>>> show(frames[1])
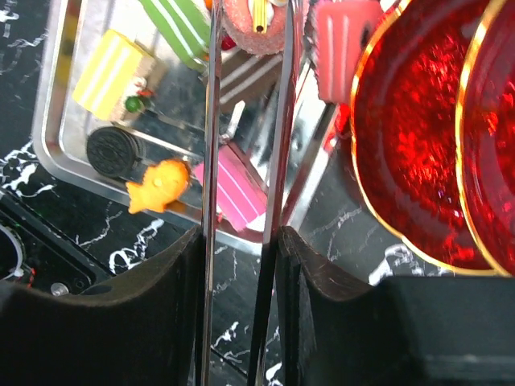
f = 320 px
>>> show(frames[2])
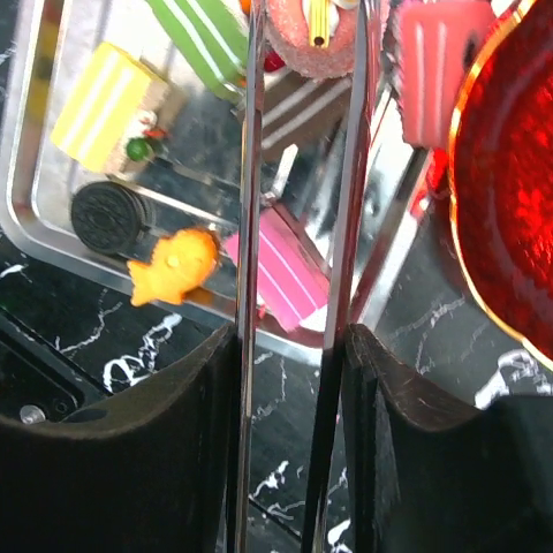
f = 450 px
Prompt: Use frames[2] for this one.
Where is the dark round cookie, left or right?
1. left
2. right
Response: 1. left

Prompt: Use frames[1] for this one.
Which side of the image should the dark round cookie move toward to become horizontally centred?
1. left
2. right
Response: 2. right

